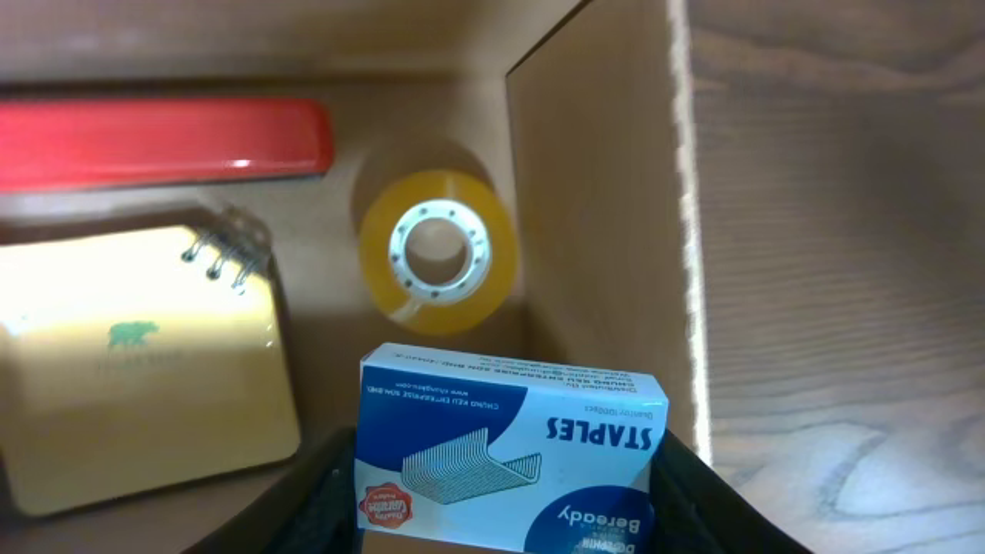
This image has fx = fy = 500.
Query: Is it wrong to say that the red bar sits right of the tape roll from the camera's point of view?
Result: Yes
Query: If the red bar had been mistakenly moved to exactly where the tape roll is, which way would it need to go back in the image, right or left?
Result: Left
Query: If this image were a map with north pointing up, which of the tape roll or the red bar would lie further north?
Result: The red bar
